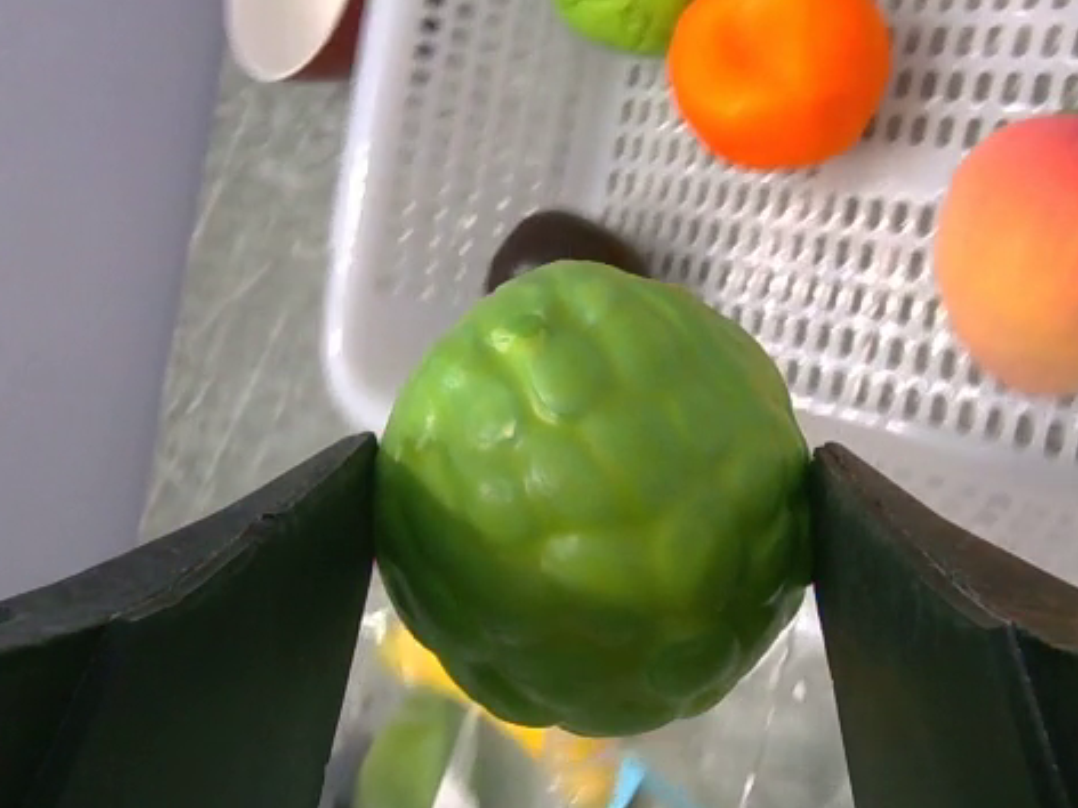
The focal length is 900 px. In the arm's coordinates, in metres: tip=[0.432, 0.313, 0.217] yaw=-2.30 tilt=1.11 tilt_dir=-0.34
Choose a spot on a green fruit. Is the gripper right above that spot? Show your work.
Green fruit: at (594, 494)
Where the gripper would land: (590, 462)
Gap right in the picture ≈ 0.020 m
Gap up in the picture ≈ -0.003 m
Picture right, in the arm's axes = (cos(yaw), sin(yaw)) = (cos(-2.30), sin(-2.30)) = (-0.666, -0.746)
Picture up, in the arm's axes = (-sin(yaw), cos(yaw)) = (0.746, -0.666)
Move = gap right × picture right + gap up × picture up = 0.020 × (-0.666, -0.746) + (-0.003) × (0.746, -0.666) = (-0.016, -0.013) m
New position = tip + move = (0.432, 0.313) + (-0.016, -0.013) = (0.416, 0.300) m
Length of the move = √((-0.016)² + (-0.013)²) = 0.021 m
Lined up (within 0.02 m)? 0.021 ≥ 0.02, so no
